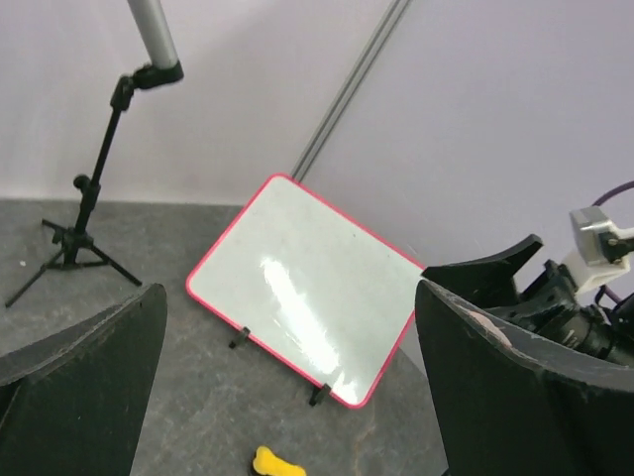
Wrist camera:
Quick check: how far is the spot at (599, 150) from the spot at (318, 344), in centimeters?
57.0 cm
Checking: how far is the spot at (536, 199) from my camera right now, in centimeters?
79.8 cm
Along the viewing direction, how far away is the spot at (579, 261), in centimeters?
38.9 cm
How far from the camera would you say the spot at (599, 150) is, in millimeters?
735 mm
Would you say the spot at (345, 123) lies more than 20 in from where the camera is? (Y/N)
Y
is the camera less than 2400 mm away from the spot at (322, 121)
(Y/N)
Y
